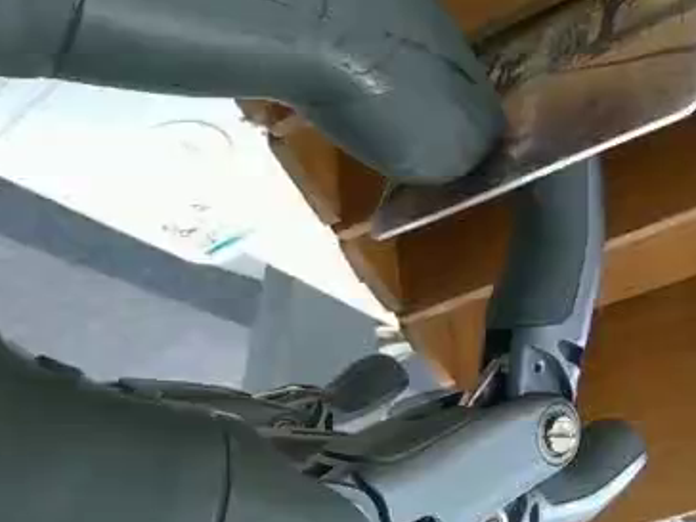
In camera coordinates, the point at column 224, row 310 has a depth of 193.3 cm.
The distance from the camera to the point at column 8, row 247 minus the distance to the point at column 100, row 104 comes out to 142.9 cm.
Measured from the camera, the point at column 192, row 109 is 23.1 cm away.
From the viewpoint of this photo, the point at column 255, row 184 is 26.0 cm away.
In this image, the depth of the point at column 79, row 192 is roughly 25.6 cm.
